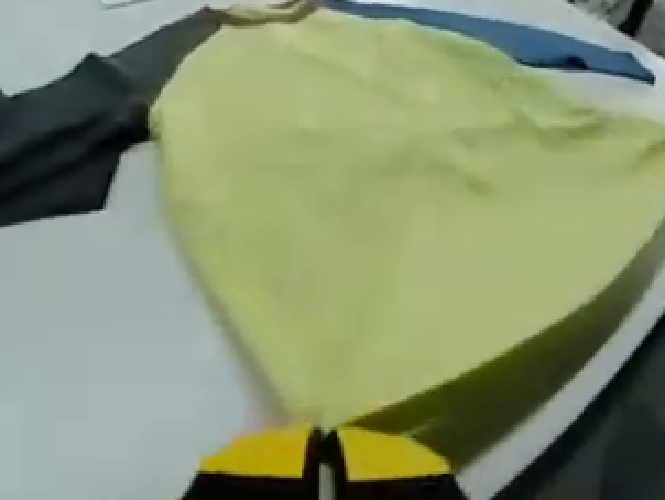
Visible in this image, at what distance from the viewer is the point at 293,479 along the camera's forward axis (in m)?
0.09

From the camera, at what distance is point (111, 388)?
0.553 feet

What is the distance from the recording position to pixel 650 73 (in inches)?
18.76

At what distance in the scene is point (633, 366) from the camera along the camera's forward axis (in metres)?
0.20

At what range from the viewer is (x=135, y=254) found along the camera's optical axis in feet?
0.71

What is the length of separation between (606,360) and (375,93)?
242 millimetres

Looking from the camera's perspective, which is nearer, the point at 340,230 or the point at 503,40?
the point at 340,230

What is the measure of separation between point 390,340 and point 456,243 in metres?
0.07

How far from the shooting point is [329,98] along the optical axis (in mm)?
322

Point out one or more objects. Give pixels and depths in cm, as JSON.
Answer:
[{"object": "garment", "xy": [415, 214], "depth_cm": 23.9}]

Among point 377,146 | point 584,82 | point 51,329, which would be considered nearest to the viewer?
point 51,329

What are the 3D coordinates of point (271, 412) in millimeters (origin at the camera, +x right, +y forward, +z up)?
(-23, 172, -63)

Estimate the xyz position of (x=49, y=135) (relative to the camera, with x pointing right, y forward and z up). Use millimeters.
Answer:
(-185, 256, 74)

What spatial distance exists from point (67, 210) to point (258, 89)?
0.541 ft

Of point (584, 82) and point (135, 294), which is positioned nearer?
point (135, 294)

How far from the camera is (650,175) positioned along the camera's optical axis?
28.5 cm

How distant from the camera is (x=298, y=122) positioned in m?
0.30
